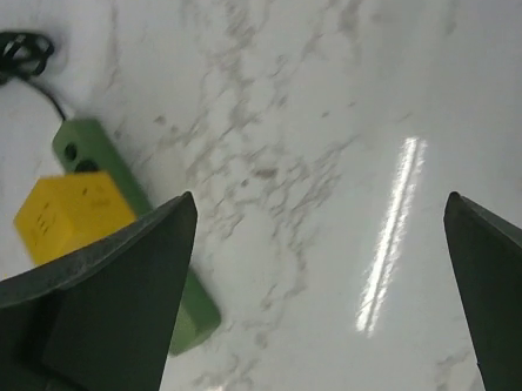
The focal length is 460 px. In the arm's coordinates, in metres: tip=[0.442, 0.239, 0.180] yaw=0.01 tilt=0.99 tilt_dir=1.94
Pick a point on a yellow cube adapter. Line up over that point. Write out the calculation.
Yellow cube adapter: at (69, 211)
Spot straight below the gripper: (445, 182)
Error right in the image ≈ -0.268 m
Error up in the image ≈ -0.023 m
Image right, in the arm's axes = (cos(yaw), sin(yaw)) = (cos(0.01), sin(0.01)) = (1.000, 0.010)
Image up, in the arm's axes = (-sin(yaw), cos(yaw)) = (-0.010, 1.000)
Move = error right × image right + error up × image up = -0.268 × (1.000, 0.010) + (-0.023) × (-0.010, 1.000) = (-0.268, -0.026) m
New position = tip + move = (0.442, 0.239) + (-0.268, -0.026) = (0.174, 0.213) m
Length of the move = √((-0.268)² + (-0.026)²) = 0.269 m
Lined up before the move (within 0.02 m)? 0.269 ≥ 0.02, so no
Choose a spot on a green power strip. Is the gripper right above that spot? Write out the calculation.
Green power strip: at (82, 147)
Spot straight below the gripper: (445, 182)
Error right in the image ≈ -0.333 m
Error up in the image ≈ 0.029 m
Image right, in the arm's axes = (cos(yaw), sin(yaw)) = (cos(0.01), sin(0.01)) = (1.000, 0.010)
Image up, in the arm's axes = (-sin(yaw), cos(yaw)) = (-0.010, 1.000)
Move = error right × image right + error up × image up = -0.333 × (1.000, 0.010) + 0.029 × (-0.010, 1.000) = (-0.333, 0.026) m
New position = tip + move = (0.442, 0.239) + (-0.333, 0.026) = (0.109, 0.265) m
Length of the move = √((-0.333)² + 0.026²) = 0.334 m
Lined up (within 0.02 m)? 0.334 ≥ 0.02, so no
